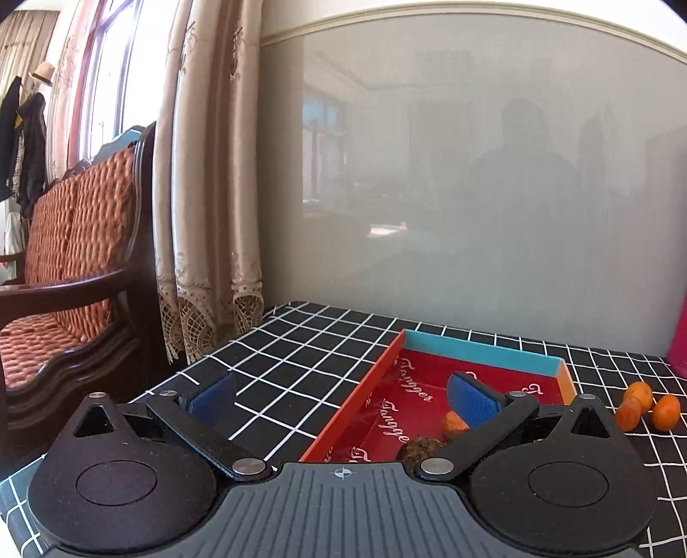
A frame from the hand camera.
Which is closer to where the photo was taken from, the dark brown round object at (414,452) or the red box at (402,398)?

The dark brown round object

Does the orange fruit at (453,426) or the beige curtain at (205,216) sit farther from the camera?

The beige curtain

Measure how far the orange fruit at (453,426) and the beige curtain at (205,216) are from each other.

49.8 cm

